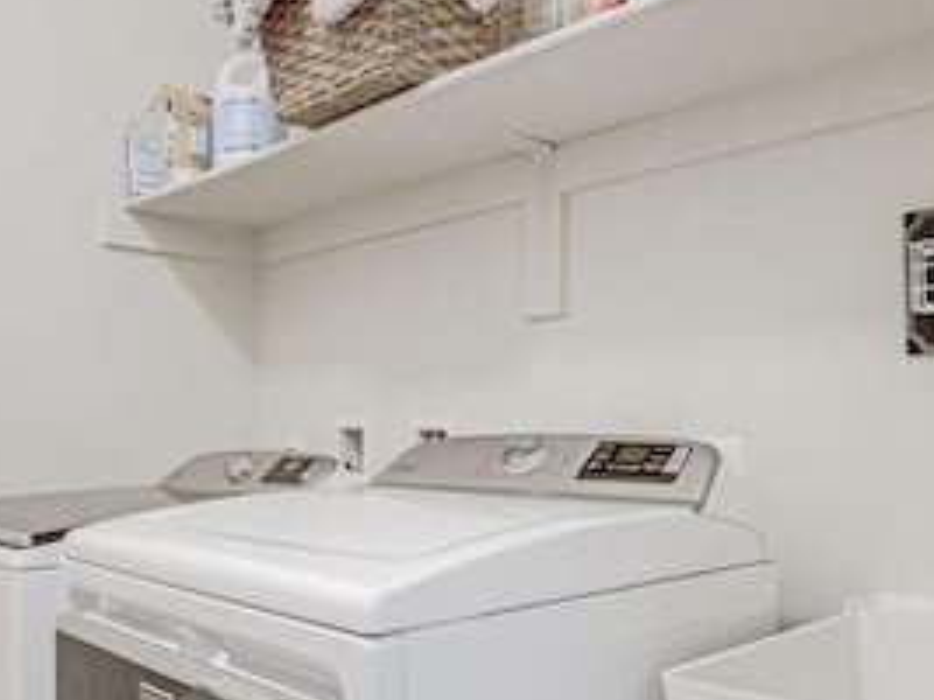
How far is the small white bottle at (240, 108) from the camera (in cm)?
203.9
